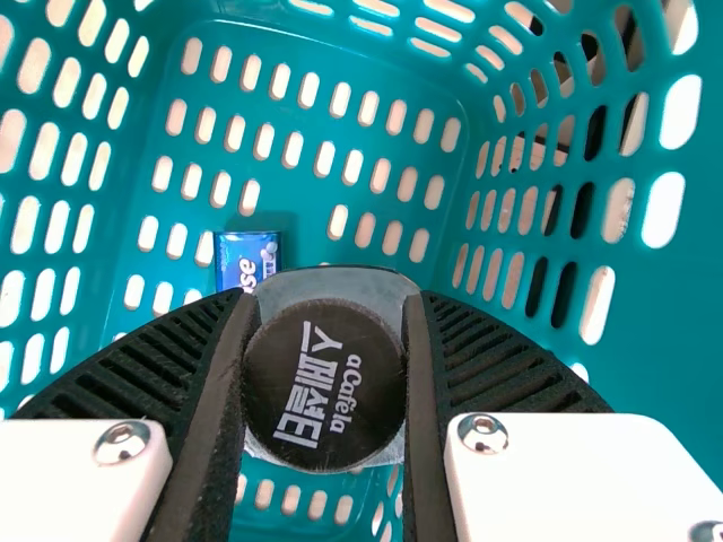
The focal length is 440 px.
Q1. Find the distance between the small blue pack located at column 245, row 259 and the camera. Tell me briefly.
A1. About 0.250 meters.

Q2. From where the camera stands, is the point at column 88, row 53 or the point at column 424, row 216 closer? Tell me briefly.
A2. The point at column 88, row 53 sits closer.

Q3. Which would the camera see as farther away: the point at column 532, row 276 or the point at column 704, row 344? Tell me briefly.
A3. The point at column 532, row 276, it's more distant.

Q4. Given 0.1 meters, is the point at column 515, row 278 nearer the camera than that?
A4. no

